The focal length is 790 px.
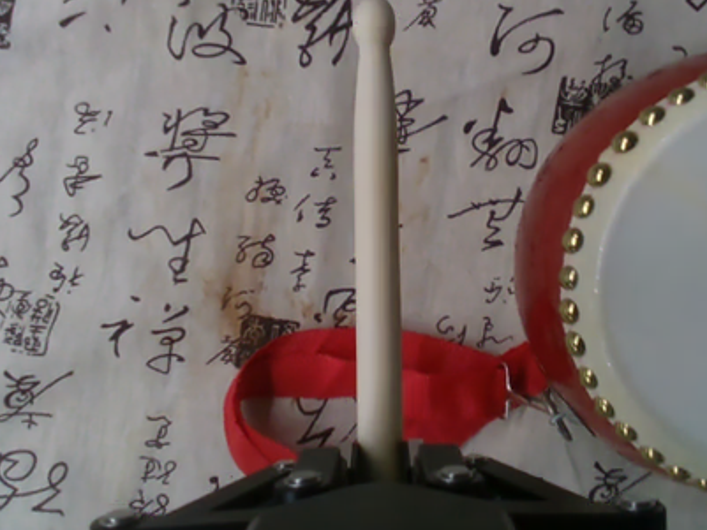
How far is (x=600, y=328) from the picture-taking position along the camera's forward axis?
28.6 centimetres

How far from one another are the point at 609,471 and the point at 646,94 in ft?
0.663

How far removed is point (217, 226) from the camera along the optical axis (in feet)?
1.337

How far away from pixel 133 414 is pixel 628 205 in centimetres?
27.3

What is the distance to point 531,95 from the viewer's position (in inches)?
15.28

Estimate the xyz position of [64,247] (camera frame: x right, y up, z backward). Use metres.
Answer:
(-0.147, 0.009, -0.416)

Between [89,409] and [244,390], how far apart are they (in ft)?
0.272

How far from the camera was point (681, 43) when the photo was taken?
1.235ft

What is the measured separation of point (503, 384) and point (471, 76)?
154 mm

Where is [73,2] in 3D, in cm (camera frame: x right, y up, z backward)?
(-13.9, 13.0, -40.0)

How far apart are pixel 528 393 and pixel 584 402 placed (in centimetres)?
9.0

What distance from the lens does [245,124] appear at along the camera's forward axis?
0.401 metres

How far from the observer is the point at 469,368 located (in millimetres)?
393

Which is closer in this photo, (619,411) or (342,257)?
(619,411)

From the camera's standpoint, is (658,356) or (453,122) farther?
(453,122)

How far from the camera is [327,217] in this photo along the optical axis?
402mm

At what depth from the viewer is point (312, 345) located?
1.325 feet

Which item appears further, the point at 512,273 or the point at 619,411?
the point at 512,273

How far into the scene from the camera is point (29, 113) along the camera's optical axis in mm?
410

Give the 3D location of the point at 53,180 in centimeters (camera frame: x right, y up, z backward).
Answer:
(-15.2, 4.3, -41.3)

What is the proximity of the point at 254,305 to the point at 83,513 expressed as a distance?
0.463ft
